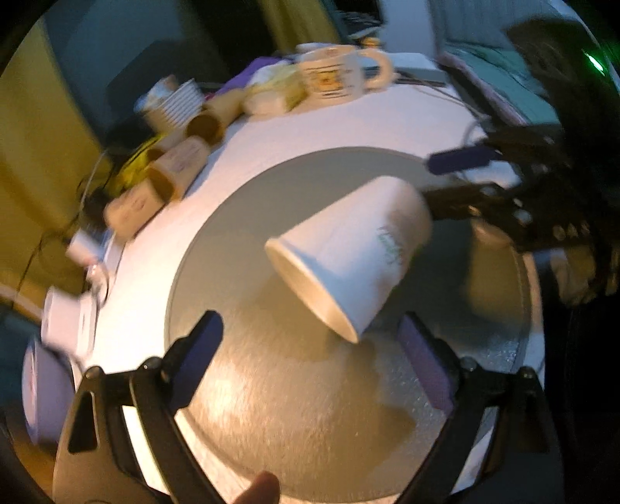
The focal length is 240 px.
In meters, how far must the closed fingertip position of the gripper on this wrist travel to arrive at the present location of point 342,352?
0.039

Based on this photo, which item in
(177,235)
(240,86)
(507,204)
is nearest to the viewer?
(507,204)

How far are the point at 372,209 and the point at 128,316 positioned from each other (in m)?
0.289

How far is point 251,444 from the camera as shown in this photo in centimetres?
11.9

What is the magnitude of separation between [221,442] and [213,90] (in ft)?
2.065

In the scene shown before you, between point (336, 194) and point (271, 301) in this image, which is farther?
point (336, 194)

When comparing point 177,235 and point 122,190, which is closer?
point 177,235

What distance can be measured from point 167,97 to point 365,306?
1.680 ft

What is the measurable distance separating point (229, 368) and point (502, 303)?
0.201 metres

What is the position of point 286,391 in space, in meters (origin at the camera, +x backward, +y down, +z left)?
(-0.136, 0.092, 0.015)

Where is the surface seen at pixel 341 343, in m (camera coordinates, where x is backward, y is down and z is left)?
(-0.144, 0.060, -0.021)

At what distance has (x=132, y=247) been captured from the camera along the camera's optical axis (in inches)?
11.49

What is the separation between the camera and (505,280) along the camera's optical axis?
12.5cm

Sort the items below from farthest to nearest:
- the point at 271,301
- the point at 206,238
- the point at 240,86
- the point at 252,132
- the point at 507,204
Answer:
1. the point at 240,86
2. the point at 252,132
3. the point at 206,238
4. the point at 271,301
5. the point at 507,204

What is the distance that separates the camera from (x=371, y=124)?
263 mm

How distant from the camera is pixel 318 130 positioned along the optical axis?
0.287 metres

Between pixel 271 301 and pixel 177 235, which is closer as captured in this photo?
pixel 271 301

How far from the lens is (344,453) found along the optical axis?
0.104 meters

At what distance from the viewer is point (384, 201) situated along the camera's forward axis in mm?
117

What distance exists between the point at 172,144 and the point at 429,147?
378mm

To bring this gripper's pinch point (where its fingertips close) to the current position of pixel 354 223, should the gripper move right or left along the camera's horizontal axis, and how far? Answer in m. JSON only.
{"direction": "right", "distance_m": 0.022}

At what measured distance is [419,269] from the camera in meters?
0.153

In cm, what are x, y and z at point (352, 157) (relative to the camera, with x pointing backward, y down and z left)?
(-23.5, -9.8, -4.6)

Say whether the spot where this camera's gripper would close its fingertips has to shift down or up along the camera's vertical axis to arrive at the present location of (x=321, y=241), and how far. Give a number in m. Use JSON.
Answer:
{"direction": "up", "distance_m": 0.039}

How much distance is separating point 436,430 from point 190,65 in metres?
1.176

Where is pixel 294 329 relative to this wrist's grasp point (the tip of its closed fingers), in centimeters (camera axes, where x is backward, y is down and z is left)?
(-2.8, 2.0, 0.9)

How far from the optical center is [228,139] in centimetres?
35.9
